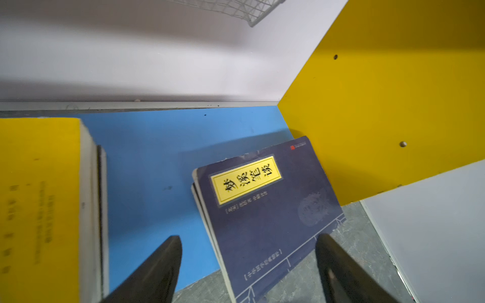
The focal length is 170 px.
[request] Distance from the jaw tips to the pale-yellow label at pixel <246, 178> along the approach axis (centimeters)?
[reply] 10.6 cm
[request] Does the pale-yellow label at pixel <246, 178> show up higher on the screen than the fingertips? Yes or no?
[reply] yes
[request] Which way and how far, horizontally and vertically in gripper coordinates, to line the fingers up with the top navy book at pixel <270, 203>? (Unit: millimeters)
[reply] right: 31 mm / down: 59 mm
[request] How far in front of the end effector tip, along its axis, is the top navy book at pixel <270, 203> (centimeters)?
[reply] 9.3 cm
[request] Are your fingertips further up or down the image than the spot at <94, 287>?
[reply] up
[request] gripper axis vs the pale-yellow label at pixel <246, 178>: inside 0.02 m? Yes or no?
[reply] no
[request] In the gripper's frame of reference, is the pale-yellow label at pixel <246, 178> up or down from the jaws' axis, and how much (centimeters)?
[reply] down: 3.4 cm
